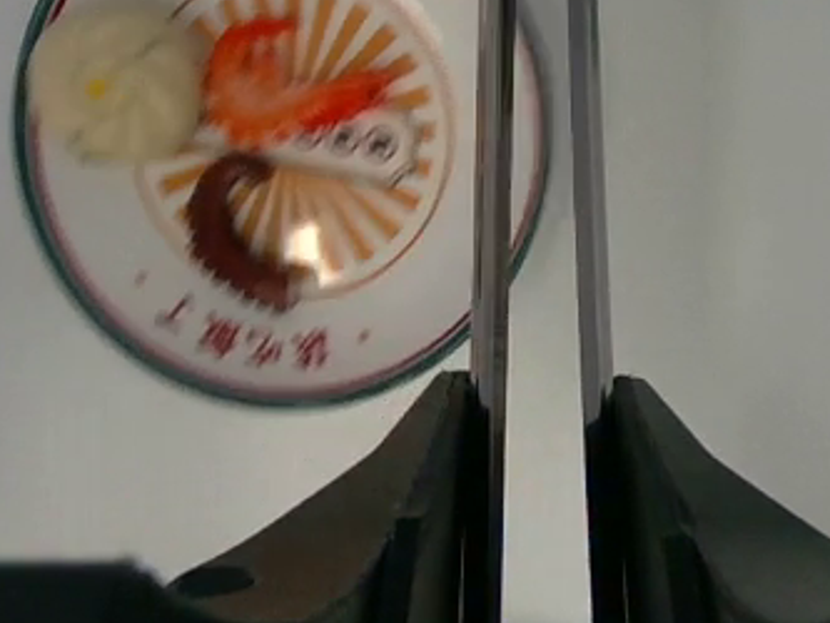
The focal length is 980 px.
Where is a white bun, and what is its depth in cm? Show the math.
Position in the image: (115, 80)
Endpoints: (28, 79), (200, 79)
Apparent size = 200 − 28 = 172 px
True size ≈ 5.6 cm
Distance = focal length × true size / apparent size = 980 × 5.6 / 172 = 31.9 cm
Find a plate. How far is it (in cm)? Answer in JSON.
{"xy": [83, 260], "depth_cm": 36.6}
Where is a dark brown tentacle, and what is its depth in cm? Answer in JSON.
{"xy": [220, 235], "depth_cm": 36.9}
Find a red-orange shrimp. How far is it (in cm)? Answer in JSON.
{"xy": [282, 85], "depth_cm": 35.9}
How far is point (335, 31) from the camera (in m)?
0.36
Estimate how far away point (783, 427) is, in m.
0.36
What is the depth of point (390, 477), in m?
0.10
